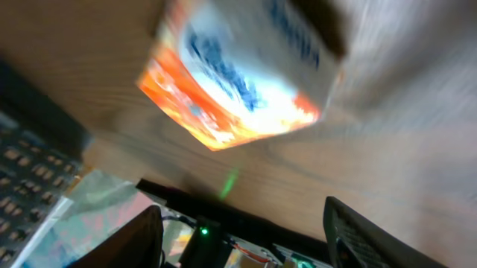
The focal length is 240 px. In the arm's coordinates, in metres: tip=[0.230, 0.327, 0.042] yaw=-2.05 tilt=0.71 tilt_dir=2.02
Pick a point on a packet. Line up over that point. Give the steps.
Packet: pixel (241, 54)
Going straight down, the gripper lands at: (288, 117)
Gap right in the picture ~ -0.011 m
Gap up in the picture ~ 0.056 m
Picture right, in the arm's axes = (cos(yaw), sin(yaw)) = (cos(-2.05), sin(-2.05)) = (-0.461, -0.887)
Picture up, in the arm's axes = (-sin(yaw), cos(yaw)) = (0.887, -0.461)
Move = gap right * picture right + gap up * picture up = -0.011 * (-0.461, -0.887) + 0.056 * (0.887, -0.461) = (0.055, -0.016) m
Target = tip + move = (0.230, 0.327) + (0.055, -0.016) = (0.285, 0.311) m
Distance to move = sqrt(0.055**2 + (-0.016)**2) = 0.057 m
Lined up before the move (within 0.02 m)? 0.057 >= 0.02, so no
